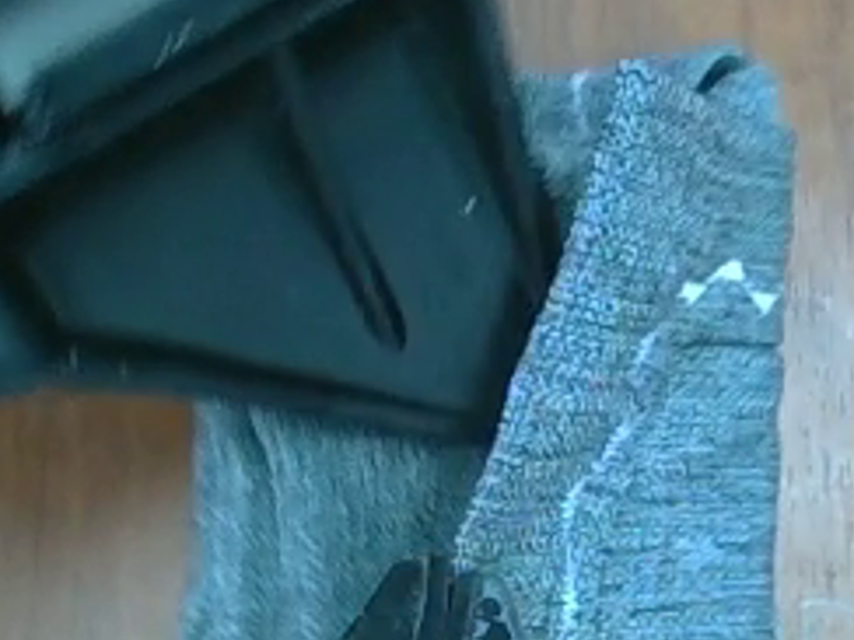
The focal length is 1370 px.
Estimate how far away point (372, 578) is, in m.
0.19
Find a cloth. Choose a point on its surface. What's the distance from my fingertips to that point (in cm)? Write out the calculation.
Where the fingertips would meet: at (451, 604), depth ≈ 14.8 cm
Cloth: at (617, 508), depth ≈ 17.9 cm
Forward = object depth − fingertip depth = 17.9 − 14.8 = 3.1 cm
Right of the fingertips ≈ 2.0 cm
Down from the fingertips ≈ -0.7 cm
Distance = √(forward² + right² + down²) = √(3.1² + 2.0² + (-0.7)²) = 3.8 cm
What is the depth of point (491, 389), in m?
0.18
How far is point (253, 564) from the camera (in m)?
0.19
